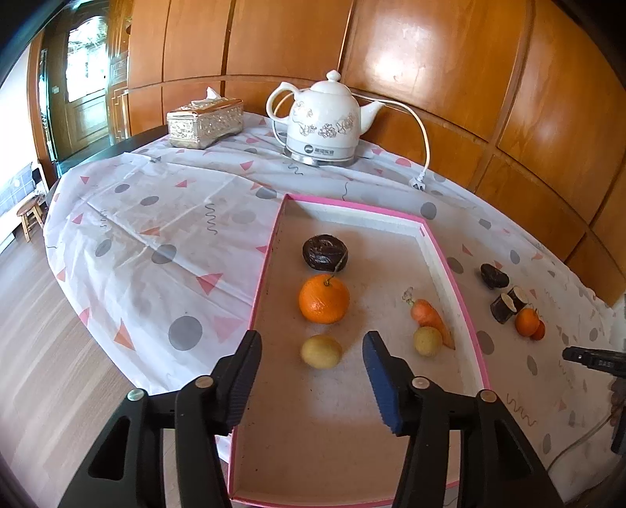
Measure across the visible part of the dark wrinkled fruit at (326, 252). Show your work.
Actual span ≈ 4.5 cm
Endpoints: (302, 249), (348, 256)
Apparent span = √((348 - 302)² + (256 - 249)²) = 47 px
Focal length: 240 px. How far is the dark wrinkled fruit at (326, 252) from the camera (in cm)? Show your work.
Distance = focal length × actual span / apparent span = 240 × 4.5 / 47 = 23.0 cm
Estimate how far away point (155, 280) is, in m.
0.201
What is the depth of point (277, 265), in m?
0.235
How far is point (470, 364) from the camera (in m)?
0.167
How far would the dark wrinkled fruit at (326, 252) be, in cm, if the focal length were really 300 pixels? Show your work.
Distance = focal length × actual span / apparent span = 300 × 4.5 / 47 = 28.7 cm
